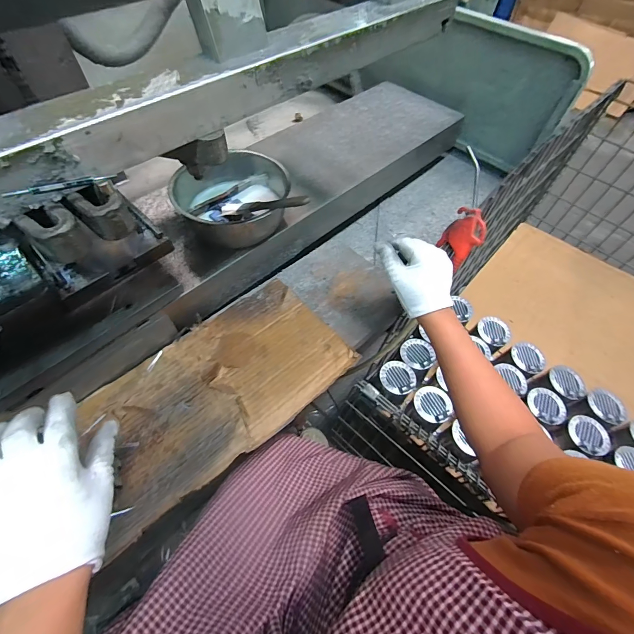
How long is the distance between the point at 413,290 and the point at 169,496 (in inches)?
15.74

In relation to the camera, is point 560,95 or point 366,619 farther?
point 560,95

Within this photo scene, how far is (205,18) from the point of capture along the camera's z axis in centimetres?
27.4

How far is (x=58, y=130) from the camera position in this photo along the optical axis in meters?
0.229

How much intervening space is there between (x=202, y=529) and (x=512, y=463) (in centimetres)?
39.3

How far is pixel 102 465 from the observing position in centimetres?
31.7

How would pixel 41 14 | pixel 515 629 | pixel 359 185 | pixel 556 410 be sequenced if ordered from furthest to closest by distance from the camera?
pixel 556 410
pixel 359 185
pixel 41 14
pixel 515 629

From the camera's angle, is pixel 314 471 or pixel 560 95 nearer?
pixel 314 471

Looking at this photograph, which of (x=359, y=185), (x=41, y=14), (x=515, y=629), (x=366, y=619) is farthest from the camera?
(x=359, y=185)

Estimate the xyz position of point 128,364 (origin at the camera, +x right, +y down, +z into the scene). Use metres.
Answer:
(-0.275, 0.069, 0.494)

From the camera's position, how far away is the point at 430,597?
0.253 meters

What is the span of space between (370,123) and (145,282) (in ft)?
2.089

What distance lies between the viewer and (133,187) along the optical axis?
0.870 metres

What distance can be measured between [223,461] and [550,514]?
1.143 ft

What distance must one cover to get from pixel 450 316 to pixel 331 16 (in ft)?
1.229

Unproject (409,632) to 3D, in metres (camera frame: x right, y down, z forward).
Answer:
(0.068, 0.231, 0.248)

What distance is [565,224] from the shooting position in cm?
118.5

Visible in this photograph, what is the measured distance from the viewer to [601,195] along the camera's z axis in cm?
107.2

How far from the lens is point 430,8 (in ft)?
1.327

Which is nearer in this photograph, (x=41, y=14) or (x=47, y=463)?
(x=47, y=463)

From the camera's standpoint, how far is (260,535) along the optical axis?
1.540 ft

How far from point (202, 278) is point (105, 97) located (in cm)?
30.5

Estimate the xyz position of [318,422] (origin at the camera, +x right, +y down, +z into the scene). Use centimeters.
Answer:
(0.7, 38.6, 123.5)
